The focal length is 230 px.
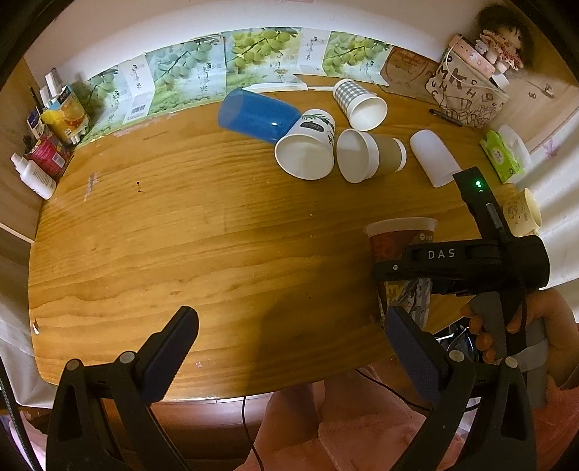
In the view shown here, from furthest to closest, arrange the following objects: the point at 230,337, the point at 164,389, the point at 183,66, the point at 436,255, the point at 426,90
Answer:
the point at 426,90, the point at 183,66, the point at 230,337, the point at 436,255, the point at 164,389

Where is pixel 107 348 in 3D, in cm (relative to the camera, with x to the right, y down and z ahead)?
(-23.1, 14.1, 19.1)

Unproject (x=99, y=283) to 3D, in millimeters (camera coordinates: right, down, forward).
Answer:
(-252, 60, 217)

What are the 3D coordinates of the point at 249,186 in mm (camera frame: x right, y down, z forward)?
(-51, -63, 282)

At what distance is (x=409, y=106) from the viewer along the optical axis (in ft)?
1.305

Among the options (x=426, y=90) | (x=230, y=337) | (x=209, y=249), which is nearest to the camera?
(x=230, y=337)

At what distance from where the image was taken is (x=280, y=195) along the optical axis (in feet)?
0.923

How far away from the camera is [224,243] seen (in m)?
0.254

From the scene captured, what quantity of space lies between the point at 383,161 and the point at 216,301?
0.259 m

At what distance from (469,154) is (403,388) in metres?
1.063

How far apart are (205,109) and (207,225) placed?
0.218m

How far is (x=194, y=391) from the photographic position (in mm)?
194

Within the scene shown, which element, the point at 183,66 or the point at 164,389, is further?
the point at 183,66

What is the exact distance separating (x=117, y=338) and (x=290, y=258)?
243 mm

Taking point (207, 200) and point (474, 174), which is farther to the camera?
point (207, 200)

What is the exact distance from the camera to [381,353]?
0.229 m

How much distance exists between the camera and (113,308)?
210 millimetres

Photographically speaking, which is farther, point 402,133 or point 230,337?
point 402,133

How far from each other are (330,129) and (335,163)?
5.7cm

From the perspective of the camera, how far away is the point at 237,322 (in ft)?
0.744

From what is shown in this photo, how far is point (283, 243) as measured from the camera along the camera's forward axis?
0.261m

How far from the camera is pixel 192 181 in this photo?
27.7cm

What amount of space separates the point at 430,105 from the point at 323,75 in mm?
283
